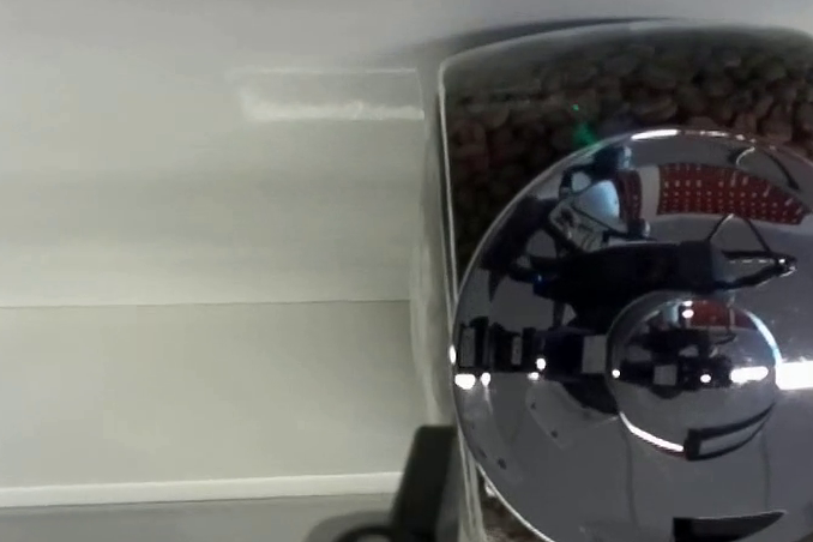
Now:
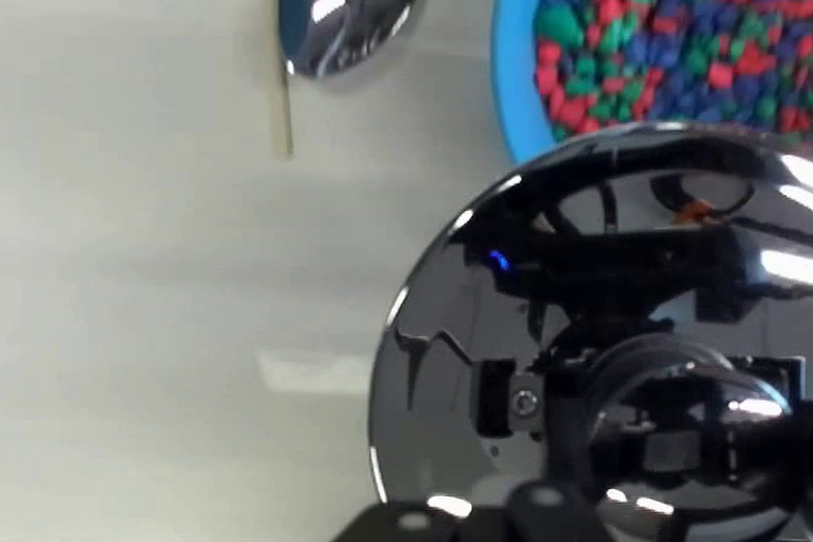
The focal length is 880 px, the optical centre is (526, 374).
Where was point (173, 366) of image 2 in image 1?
[138, 92]
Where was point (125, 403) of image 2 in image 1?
[91, 142]
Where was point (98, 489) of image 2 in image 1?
[83, 244]
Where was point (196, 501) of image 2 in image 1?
[194, 251]
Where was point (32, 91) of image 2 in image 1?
out of view
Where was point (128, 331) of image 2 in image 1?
[75, 50]
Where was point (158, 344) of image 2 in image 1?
[115, 66]
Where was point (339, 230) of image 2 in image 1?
out of view
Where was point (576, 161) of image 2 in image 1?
moved
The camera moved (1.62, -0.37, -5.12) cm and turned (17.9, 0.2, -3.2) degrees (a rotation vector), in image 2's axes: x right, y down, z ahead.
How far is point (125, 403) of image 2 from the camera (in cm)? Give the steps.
In image 1: (91, 142)
Lens distortion: small
Without the rotation = (91, 142) rotated by (-17.9, -0.2, 3.2) degrees = (108, 399)
Parallax in x = 108 - 125 = -17 px
Pixels from centre = 108 - 526 = -418 px
Depth = (focal length * move right - pixels from centre * move ahead) / parallax = (880 * 1.62 - (-418) * (-5.12)) / (-17) = (1425.6 - 2140.16) / (-17) = -714.56 / (-17) = 42.0 cm
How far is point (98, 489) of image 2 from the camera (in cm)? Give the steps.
In image 1: (83, 244)
Lens distortion: small
Without the rotation = (83, 244) rotated by (-17.9, -0.2, 3.2) degrees = (80, 496)
Parallax in x = 80 - 98 = -18 px
Pixels from centre = 80 - 526 = -446 px
Depth = (focal length * move right - pixels from centre * move ahead) / parallax = (880 * 1.62 - (-446) * (-5.12)) / (-18) = (1425.6 - 2283.52) / (-18) = -857.92 / (-18) = 47.7 cm
